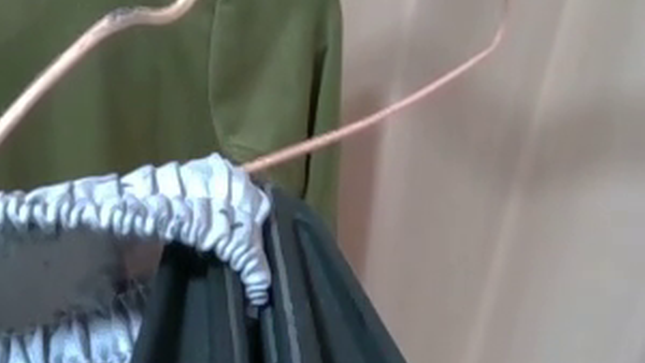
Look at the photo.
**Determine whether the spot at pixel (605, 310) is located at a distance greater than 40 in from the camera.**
No

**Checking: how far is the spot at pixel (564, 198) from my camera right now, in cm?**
55.5 cm

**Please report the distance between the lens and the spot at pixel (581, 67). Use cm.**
51.7 cm

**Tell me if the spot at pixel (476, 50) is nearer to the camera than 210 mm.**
No

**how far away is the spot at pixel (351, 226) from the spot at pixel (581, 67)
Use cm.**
20.3 cm

